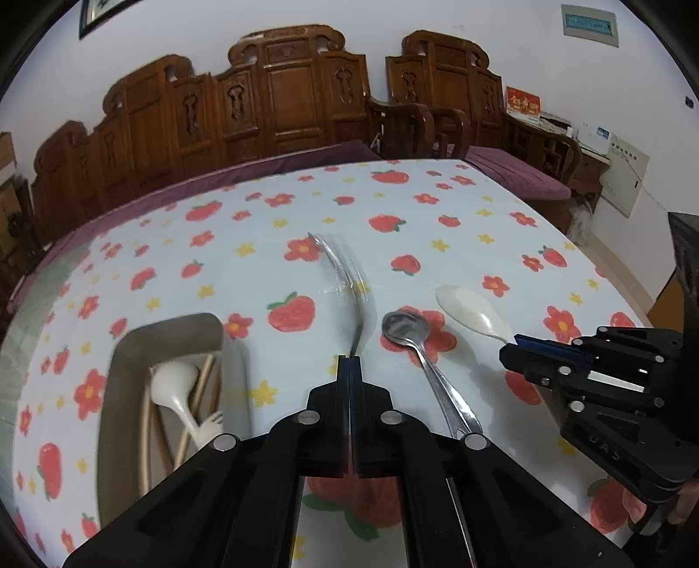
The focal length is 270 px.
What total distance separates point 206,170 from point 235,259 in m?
0.968

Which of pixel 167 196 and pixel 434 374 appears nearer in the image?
pixel 434 374

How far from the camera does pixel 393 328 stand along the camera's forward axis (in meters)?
0.240

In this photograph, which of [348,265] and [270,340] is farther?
[348,265]

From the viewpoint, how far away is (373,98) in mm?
934

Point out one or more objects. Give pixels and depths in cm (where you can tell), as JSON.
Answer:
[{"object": "metal spoon", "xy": [414, 345], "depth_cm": 22.3}, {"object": "metal fork", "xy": [350, 279], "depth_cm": 29.8}, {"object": "metal tray", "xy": [118, 393]}, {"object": "white spoon", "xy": [172, 386], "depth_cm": 18.2}]

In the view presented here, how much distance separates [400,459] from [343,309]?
20.7 cm

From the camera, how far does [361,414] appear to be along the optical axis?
84 mm

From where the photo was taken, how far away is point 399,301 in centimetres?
27.3

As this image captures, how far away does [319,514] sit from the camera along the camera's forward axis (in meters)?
0.139

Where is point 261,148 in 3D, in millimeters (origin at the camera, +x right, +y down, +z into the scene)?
(-386, -652, 1006)

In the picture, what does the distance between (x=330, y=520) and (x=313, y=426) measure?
0.130 meters

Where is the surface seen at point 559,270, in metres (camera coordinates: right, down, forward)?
(0.306, -0.039, 0.301)

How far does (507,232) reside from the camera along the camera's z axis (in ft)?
1.196

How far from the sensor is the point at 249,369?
0.222 meters

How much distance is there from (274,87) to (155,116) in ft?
1.907

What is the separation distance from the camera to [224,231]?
1.276 ft

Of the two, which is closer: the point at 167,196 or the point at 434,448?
the point at 434,448
